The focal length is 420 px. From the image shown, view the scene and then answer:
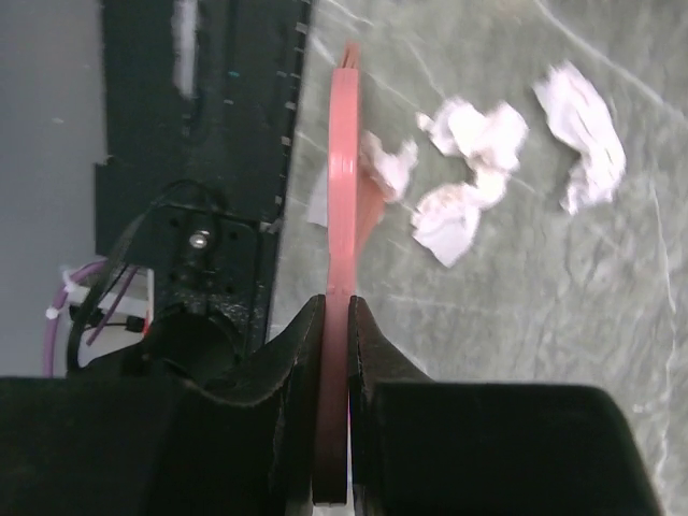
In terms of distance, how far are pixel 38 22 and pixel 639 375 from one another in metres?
0.447

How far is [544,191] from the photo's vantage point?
0.254 metres

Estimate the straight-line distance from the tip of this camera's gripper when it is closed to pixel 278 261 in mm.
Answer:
148

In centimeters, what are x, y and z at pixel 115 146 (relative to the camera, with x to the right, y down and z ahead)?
(-14.8, -6.8, 26.3)

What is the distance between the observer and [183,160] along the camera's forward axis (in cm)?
26.3

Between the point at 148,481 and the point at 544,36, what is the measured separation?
0.856ft

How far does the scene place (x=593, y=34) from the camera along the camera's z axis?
22.0 cm

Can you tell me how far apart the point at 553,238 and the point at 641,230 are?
52mm

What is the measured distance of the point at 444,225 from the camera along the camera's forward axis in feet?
0.868

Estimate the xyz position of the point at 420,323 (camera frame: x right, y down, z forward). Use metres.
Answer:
(0.048, 0.047, 0.298)

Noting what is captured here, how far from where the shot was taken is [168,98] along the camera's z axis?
0.248 m

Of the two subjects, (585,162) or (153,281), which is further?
(153,281)

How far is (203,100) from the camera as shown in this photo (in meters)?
0.248

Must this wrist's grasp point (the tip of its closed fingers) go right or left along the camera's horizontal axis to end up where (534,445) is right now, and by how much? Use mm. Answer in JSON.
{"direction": "right", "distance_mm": 19}

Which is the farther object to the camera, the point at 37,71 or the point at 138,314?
the point at 138,314

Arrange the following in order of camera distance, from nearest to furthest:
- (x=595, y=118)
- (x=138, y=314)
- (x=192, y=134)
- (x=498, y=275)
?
(x=595, y=118)
(x=192, y=134)
(x=498, y=275)
(x=138, y=314)

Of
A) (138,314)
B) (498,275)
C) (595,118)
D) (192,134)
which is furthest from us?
(138,314)

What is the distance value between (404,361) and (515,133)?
0.642 feet

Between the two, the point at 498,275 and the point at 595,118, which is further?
the point at 498,275

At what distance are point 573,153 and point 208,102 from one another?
0.216 m

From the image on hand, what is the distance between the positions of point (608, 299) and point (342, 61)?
0.226 metres

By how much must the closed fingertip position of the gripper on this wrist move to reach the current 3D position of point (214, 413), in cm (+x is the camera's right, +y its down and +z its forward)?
(-0.6, -0.6, -11.6)

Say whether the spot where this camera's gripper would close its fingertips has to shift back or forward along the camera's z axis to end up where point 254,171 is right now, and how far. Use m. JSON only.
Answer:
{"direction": "forward", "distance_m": 0.113}

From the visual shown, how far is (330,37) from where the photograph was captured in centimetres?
23.2

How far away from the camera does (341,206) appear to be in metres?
0.148

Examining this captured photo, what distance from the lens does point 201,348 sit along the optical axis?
0.271 m

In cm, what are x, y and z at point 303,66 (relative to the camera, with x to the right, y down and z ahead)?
(-2.7, -10.7, 23.9)
